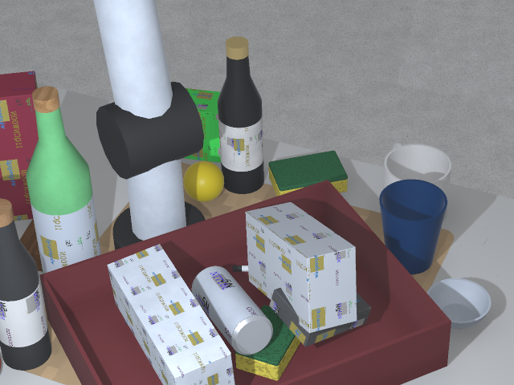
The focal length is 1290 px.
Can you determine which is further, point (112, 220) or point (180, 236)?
point (112, 220)

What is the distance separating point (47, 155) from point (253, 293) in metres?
0.324

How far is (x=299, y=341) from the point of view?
1568 mm

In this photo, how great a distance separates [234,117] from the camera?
5.658ft

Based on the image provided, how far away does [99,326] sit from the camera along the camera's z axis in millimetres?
1605

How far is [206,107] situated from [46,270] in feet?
1.165

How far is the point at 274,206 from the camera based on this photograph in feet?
5.318

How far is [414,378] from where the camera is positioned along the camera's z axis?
152.5 cm

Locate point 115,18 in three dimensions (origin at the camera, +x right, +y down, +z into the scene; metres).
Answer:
(-0.165, -0.203, 1.499)

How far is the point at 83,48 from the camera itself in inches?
142.06

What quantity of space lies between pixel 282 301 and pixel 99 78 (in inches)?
80.71

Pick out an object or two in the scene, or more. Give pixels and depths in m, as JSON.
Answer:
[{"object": "bowl", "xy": [461, 301], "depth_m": 1.618}, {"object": "bottle", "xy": [59, 190], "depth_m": 1.524}]

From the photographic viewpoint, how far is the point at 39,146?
1.515 meters

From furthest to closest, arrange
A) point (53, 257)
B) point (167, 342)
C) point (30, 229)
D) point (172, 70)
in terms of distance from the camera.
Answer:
point (172, 70)
point (30, 229)
point (53, 257)
point (167, 342)

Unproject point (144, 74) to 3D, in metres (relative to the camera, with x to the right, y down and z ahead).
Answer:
(-0.133, -0.140, 1.535)

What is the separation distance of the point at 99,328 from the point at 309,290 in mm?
289

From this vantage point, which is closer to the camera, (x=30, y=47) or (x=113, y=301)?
(x=113, y=301)

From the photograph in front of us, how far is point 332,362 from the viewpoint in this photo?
1.547 metres
